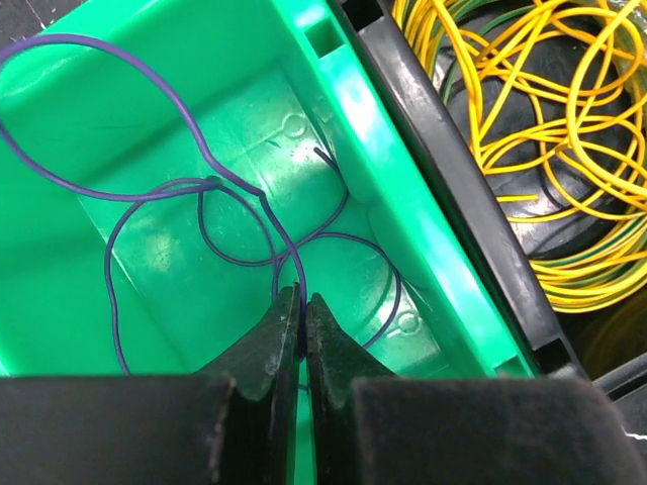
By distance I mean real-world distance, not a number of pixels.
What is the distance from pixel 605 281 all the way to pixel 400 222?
0.109 metres

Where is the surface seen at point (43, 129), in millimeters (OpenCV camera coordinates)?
(-76, -30, 115)

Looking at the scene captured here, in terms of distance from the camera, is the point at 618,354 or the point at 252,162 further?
the point at 252,162

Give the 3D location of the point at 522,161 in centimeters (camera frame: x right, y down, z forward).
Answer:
(7.7, -3.2, 17.2)

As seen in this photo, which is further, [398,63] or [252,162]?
[252,162]

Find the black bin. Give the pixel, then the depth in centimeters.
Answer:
(435,186), 10.2 centimeters

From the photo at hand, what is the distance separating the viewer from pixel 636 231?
164 mm

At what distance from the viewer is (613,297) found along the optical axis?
0.160 m

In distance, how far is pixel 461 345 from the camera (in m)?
0.115

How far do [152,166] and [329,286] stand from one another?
0.086m

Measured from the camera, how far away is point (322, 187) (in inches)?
6.86

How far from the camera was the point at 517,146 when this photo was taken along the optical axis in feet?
0.562

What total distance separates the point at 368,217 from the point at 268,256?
45 millimetres

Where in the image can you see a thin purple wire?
(192, 184)

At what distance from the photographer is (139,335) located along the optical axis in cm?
16.3

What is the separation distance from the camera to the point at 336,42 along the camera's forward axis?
99mm

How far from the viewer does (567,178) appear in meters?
0.172

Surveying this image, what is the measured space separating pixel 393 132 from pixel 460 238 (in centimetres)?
3.0

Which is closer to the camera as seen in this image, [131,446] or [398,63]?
[131,446]
